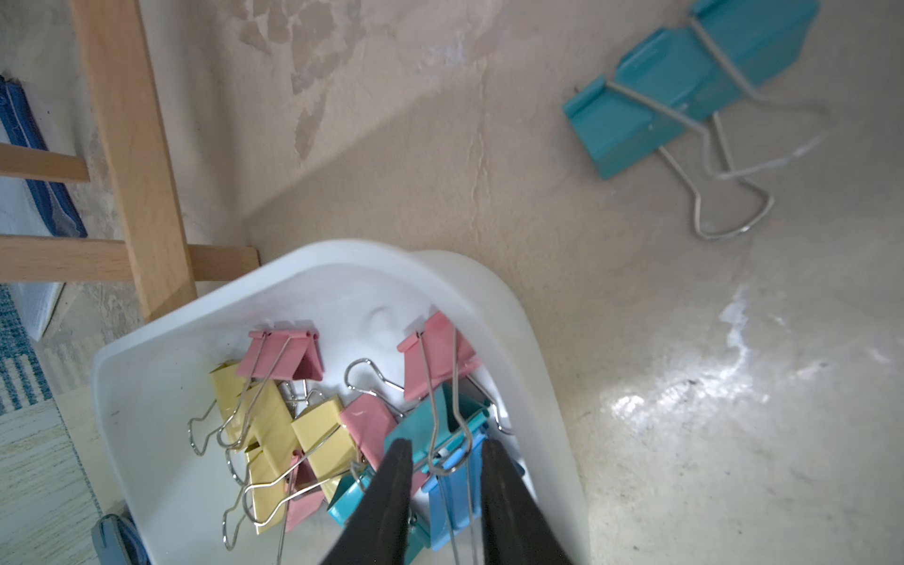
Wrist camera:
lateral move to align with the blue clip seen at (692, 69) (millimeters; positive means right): +63
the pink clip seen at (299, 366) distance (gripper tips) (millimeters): 116
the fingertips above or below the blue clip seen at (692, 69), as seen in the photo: below
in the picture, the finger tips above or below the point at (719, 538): above
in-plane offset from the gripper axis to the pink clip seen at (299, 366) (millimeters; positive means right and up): -83, -31
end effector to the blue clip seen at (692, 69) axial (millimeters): 34
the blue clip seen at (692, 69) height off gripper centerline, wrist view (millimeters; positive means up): +97
